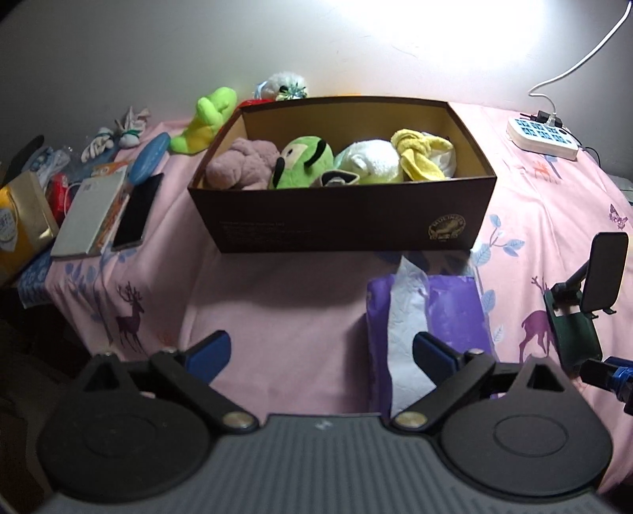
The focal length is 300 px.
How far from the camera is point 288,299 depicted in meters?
0.320

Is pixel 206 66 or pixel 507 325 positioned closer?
pixel 507 325

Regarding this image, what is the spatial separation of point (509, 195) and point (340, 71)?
45.6 centimetres

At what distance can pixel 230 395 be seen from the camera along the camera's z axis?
257 millimetres

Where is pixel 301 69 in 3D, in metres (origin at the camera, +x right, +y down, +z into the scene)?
(-0.058, -0.442, 0.570)

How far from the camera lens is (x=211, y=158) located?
333mm

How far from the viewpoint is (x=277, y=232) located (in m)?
0.321

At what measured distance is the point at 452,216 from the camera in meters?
0.290

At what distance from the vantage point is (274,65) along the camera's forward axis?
559 mm

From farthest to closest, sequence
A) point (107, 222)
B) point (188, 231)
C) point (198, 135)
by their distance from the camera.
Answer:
point (198, 135) > point (107, 222) > point (188, 231)

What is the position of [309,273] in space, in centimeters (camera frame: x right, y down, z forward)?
(-2.0, 1.2, 33.9)

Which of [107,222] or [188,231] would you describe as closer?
[188,231]

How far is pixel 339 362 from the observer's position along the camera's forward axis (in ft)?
0.892

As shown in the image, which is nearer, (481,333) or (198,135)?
(481,333)

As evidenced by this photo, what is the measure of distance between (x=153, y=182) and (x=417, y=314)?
1.702 ft

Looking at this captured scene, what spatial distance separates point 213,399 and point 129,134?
80.8 centimetres

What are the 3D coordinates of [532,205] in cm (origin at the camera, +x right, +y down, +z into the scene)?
(32.1, -8.9, 37.1)

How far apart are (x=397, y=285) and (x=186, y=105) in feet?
2.383

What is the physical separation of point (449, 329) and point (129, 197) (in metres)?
0.582

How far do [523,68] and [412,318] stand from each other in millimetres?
728

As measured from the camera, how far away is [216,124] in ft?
1.711

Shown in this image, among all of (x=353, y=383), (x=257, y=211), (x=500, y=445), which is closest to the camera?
(x=500, y=445)

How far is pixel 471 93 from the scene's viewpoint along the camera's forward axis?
57.7cm
